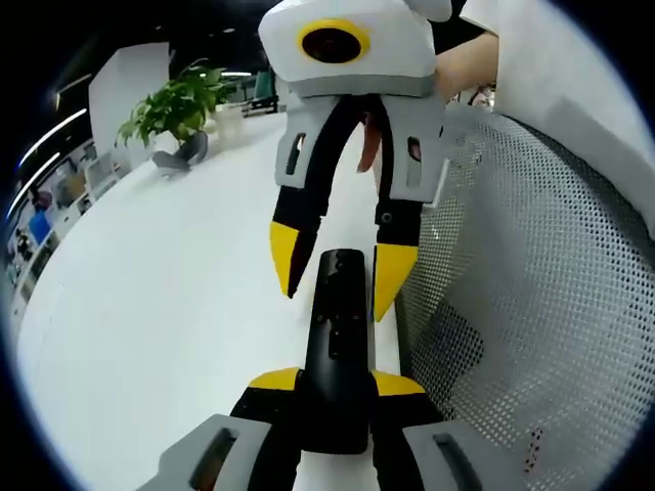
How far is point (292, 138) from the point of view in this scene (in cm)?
11.7

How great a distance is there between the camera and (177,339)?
0.138 m

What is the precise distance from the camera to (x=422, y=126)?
0.300ft

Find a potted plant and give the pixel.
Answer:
[179, 106]

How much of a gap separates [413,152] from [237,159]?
0.479 meters

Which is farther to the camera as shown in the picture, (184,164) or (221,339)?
(184,164)

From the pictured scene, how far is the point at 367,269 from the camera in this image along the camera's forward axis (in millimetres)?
193

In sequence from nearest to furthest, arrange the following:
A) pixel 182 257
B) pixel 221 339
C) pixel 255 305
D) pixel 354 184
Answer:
pixel 221 339, pixel 255 305, pixel 182 257, pixel 354 184

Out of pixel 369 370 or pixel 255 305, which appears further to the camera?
pixel 255 305

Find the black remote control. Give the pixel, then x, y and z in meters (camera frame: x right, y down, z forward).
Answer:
(336, 348), at (-0.002, 0.052, 0.126)

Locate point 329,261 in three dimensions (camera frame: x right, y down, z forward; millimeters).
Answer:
(-8, -2, 185)

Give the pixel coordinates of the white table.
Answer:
(154, 308)

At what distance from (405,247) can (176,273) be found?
0.743 ft

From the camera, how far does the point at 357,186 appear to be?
309mm

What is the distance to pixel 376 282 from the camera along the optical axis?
0.125 m

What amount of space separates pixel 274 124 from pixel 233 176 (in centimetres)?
61.8

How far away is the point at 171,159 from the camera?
35.2 centimetres

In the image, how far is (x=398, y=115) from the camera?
3.69 inches

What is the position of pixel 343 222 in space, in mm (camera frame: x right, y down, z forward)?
(5, -47, 245)

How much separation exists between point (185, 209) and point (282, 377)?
327 millimetres
